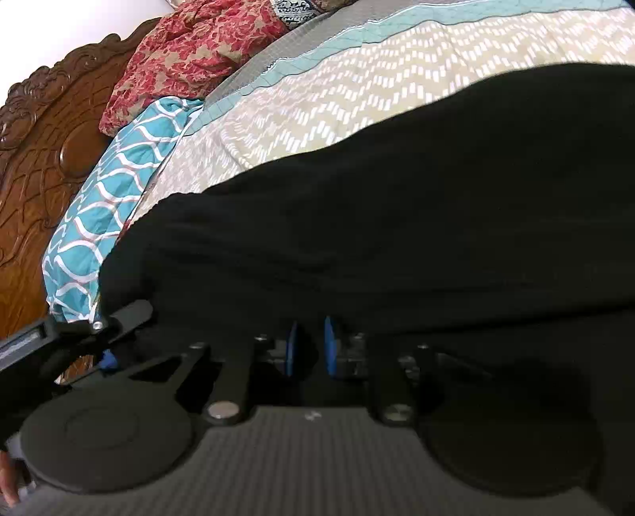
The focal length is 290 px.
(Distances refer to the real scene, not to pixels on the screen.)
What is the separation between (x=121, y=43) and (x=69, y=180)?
590mm

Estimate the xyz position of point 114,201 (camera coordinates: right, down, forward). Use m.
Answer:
(-0.416, -0.113, 0.521)

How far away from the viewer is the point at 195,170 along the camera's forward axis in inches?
15.50

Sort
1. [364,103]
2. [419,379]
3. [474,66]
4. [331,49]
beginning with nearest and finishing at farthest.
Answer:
[419,379], [474,66], [364,103], [331,49]

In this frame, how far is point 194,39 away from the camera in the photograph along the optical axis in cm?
62.2

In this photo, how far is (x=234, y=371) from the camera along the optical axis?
72 millimetres

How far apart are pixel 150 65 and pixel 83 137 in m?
0.32

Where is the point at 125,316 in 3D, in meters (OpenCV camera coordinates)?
(-0.112, 0.037, 0.151)

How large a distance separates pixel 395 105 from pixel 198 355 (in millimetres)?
213

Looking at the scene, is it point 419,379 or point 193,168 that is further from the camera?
point 193,168

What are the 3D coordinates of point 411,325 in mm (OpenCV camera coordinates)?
(38, 27, 106)

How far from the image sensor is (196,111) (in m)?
0.65

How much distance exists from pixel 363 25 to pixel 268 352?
44.2 cm

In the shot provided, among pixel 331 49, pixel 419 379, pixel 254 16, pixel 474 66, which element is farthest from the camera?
pixel 254 16

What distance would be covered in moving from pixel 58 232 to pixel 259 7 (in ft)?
2.38

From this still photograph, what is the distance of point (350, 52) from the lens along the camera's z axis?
0.30 meters

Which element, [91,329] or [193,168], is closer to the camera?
[91,329]

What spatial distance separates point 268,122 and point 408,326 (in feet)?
0.91

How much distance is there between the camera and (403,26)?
267 millimetres

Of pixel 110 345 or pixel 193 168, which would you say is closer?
pixel 110 345

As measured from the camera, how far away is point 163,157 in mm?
596

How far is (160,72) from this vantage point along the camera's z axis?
0.64 m

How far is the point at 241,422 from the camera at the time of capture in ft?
0.18
